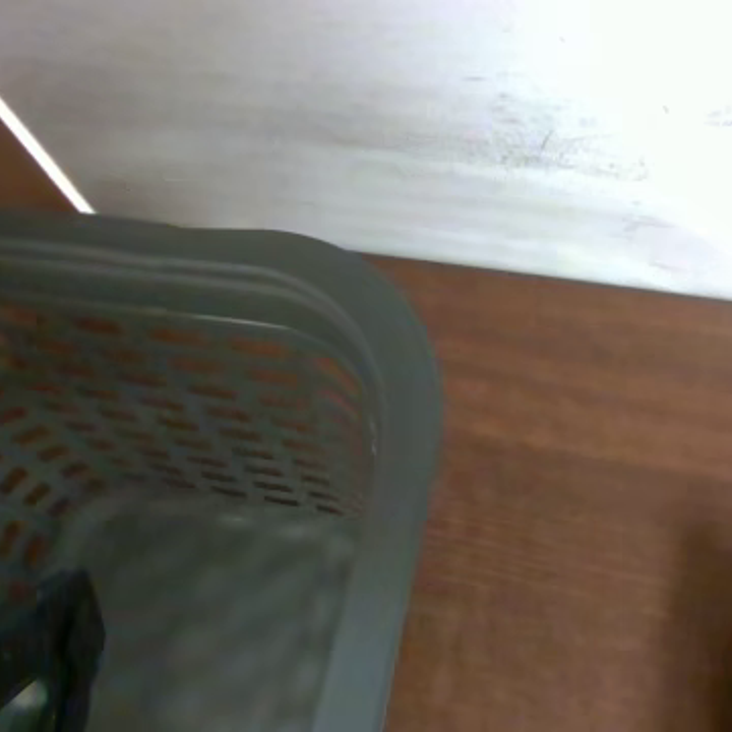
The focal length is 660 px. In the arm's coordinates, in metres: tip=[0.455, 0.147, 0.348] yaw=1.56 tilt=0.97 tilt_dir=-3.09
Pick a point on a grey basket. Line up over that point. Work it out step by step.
Grey basket: pixel (123, 397)
Spot straight below the gripper: (473, 708)
Offset right in the picture: about -0.167 m
Offset up in the picture: about 0.129 m
Picture right, in the arm's axes = (cos(yaw), sin(yaw)) = (cos(1.56), sin(1.56)) = (0.011, 1.000)
Picture up, in the arm's axes = (-sin(yaw), cos(yaw)) = (-1.000, 0.011)
Move = offset right * picture right + offset up * picture up = -0.167 * (0.011, 1.000) + 0.129 * (-1.000, 0.011) = (-0.131, -0.166) m
Goal = tip + move = (0.455, 0.147) + (-0.131, -0.166) = (0.324, -0.019) m
Length of the move = sqrt((-0.131)^2 + (-0.166)^2) = 0.211 m
Lined up before the move (within 0.02 m)? 0.211 >= 0.02, so no
